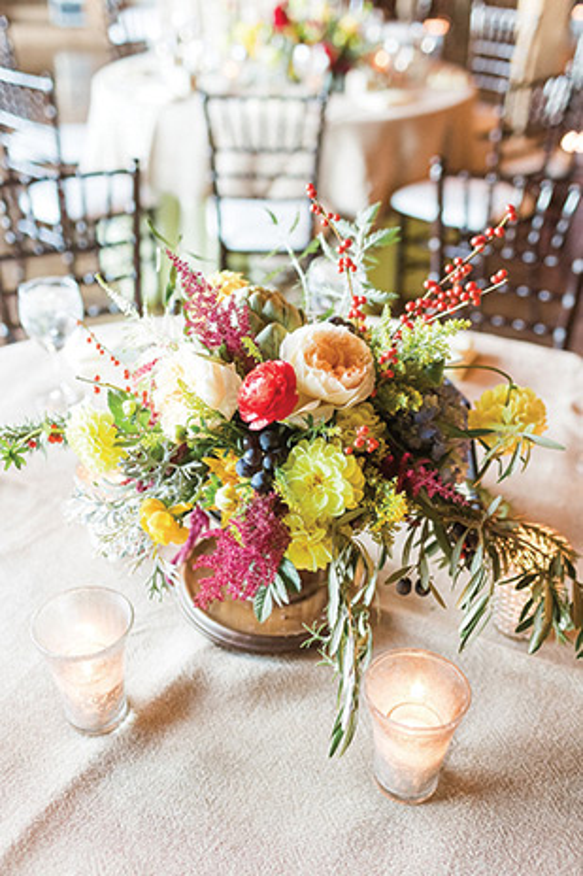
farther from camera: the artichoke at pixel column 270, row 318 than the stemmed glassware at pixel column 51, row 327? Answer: no
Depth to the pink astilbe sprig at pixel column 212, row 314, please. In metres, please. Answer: The camera is 0.911 m from the pink astilbe sprig at pixel column 212, row 314.
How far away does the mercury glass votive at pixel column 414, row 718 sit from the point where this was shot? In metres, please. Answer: Depth: 0.934 m.
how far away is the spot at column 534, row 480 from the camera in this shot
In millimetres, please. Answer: I'd say 1260 mm.
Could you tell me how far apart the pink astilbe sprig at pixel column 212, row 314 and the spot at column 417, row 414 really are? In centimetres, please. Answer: approx 17.2 cm
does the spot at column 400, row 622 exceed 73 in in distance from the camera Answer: no
